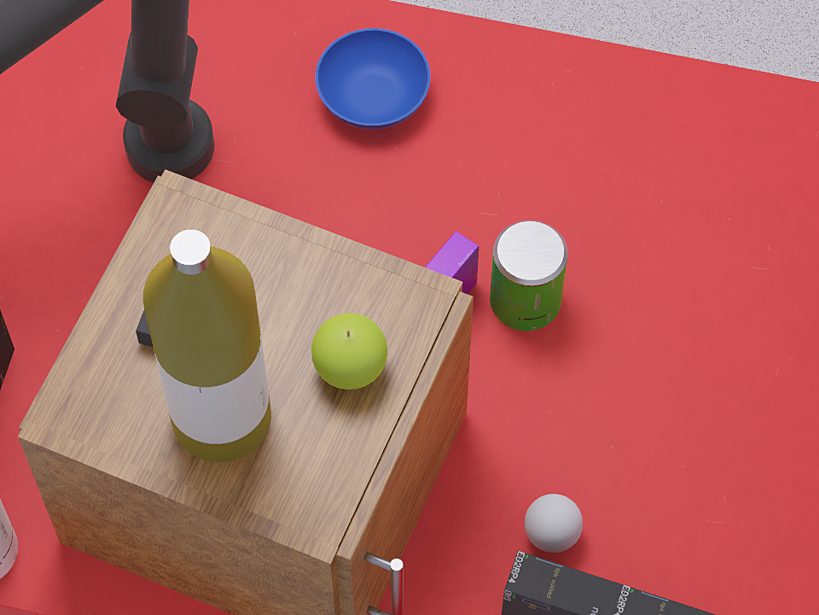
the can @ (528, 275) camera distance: 2.2 m
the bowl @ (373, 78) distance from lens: 2.4 m
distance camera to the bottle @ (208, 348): 1.7 m
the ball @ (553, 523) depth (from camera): 2.1 m
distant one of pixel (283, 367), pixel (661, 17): pixel (661, 17)
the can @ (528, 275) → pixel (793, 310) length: 0.3 m
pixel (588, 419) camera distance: 2.2 m
